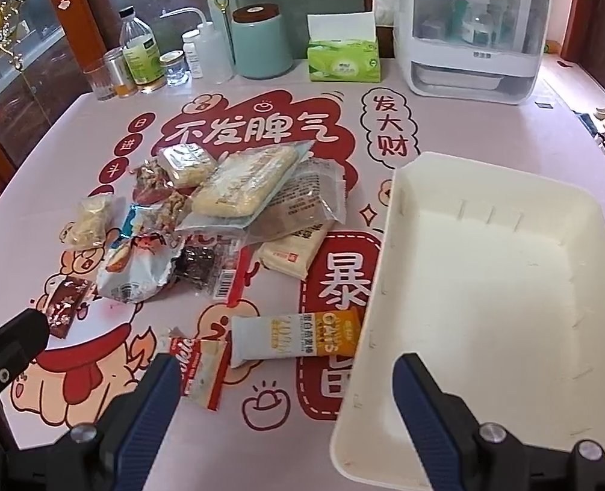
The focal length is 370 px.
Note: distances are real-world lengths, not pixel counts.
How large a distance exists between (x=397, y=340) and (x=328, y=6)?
0.65 m

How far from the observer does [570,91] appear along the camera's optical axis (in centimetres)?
189.1

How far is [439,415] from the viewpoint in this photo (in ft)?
0.27

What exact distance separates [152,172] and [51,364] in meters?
0.29

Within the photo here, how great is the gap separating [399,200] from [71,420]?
0.43 meters

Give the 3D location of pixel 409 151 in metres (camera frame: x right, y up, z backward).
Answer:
(0.151, 0.132, -0.491)

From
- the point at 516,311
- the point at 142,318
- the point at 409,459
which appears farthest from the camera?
the point at 142,318

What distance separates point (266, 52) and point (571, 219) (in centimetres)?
56.1

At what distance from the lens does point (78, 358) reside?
34.4 centimetres

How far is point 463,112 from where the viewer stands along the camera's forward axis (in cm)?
54.5

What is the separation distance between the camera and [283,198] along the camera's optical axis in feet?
1.23

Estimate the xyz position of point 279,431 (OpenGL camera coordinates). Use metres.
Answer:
(-0.019, -0.162, -0.293)

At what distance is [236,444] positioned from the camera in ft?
0.94

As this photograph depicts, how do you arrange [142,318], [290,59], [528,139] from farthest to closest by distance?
[290,59], [528,139], [142,318]

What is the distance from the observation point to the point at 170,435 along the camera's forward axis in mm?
294

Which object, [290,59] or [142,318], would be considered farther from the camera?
[290,59]

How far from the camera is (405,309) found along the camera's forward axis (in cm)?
35.1

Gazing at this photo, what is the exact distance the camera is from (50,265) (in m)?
0.43

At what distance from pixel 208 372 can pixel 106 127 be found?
559mm

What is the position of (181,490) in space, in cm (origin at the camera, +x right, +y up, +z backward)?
(-10.6, -21.8, -26.2)

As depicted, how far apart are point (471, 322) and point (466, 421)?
286 mm

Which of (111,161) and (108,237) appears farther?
(111,161)

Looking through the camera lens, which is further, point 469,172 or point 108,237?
point 108,237
